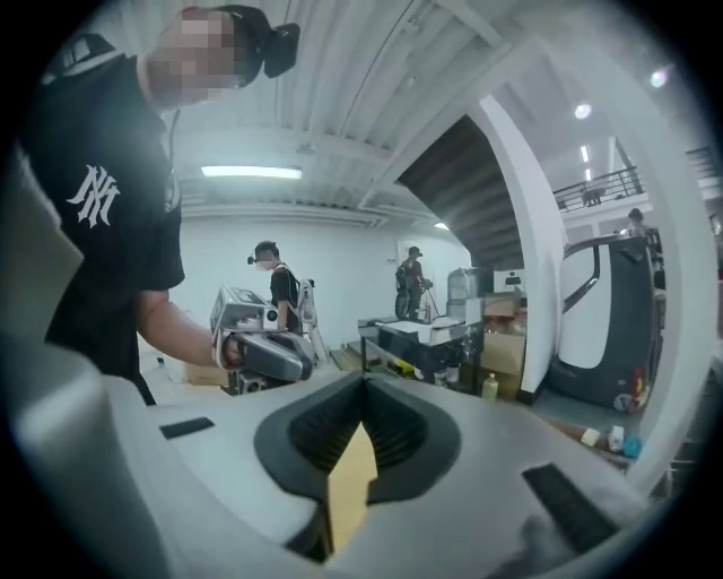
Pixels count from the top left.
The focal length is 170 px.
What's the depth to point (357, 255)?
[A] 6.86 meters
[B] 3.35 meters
B
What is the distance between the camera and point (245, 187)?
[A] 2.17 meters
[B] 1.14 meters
A
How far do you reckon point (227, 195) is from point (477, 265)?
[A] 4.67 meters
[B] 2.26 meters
A
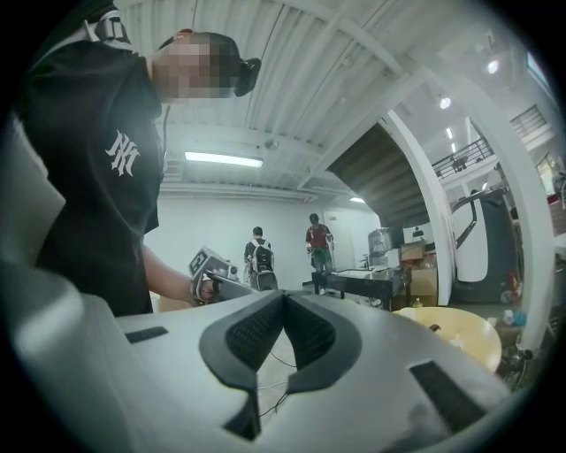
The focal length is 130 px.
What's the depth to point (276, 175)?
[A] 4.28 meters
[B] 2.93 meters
B
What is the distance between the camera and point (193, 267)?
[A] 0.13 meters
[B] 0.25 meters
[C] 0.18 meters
B
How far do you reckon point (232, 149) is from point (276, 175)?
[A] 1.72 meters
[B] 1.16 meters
B
